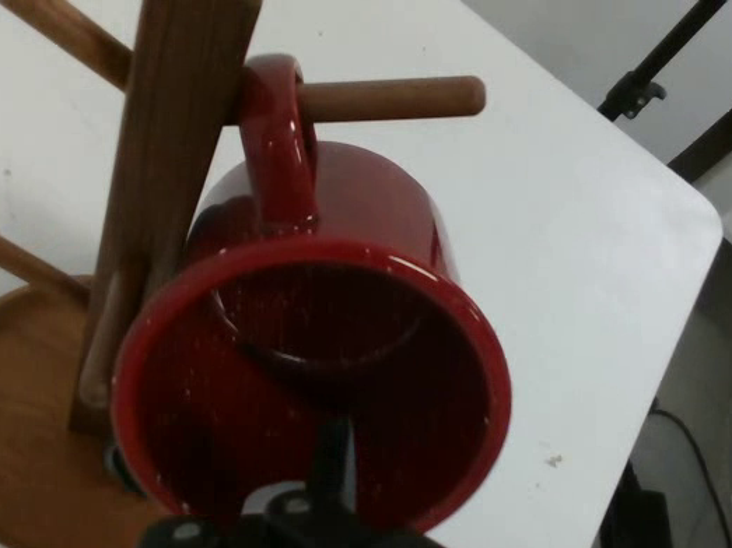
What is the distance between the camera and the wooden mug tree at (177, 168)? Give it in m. 0.216 metres
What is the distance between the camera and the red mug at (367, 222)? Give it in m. 0.205 metres
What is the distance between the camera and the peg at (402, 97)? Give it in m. 0.196 metres
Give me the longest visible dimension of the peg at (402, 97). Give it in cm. 4.3 centimetres
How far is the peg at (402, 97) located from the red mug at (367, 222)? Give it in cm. 3.1 centimetres
